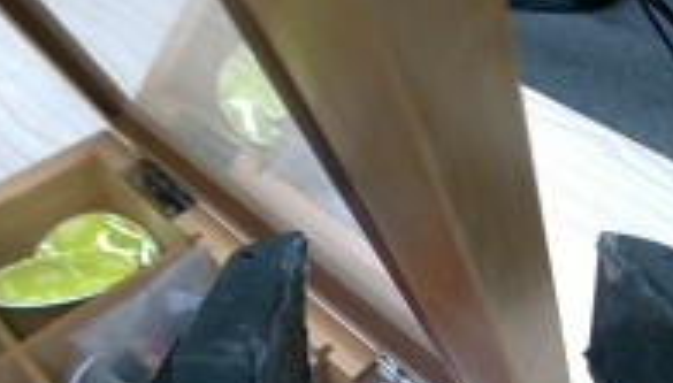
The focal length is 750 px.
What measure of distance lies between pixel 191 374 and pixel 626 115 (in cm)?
148.4

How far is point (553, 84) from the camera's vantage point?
1512mm

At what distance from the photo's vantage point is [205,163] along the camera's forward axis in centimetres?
26.9

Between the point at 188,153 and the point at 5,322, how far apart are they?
0.276ft

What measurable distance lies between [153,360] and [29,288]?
0.053 meters

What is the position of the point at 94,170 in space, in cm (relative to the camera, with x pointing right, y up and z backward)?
(-9.7, 0.8, -31.1)

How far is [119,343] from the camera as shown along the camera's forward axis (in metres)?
0.243

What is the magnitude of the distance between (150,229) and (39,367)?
78 mm

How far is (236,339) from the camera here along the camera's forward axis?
7.2cm

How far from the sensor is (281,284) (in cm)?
8.5

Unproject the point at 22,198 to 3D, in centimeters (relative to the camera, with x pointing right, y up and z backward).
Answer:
(-12.0, -0.3, -29.7)

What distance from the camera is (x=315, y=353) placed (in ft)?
0.762

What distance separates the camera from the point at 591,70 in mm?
1539

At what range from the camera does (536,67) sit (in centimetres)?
156.1

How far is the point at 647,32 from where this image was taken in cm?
163.6

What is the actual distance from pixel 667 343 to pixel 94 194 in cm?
27.5

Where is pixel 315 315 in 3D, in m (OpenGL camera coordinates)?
(-0.006, -0.040, -0.242)
